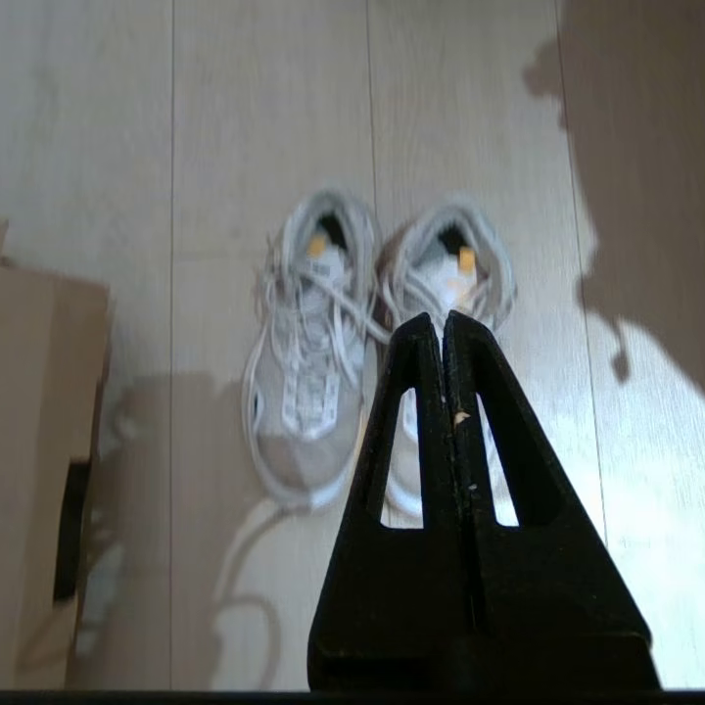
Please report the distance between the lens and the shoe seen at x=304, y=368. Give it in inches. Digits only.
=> 21.6
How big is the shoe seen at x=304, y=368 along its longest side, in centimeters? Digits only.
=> 27.2
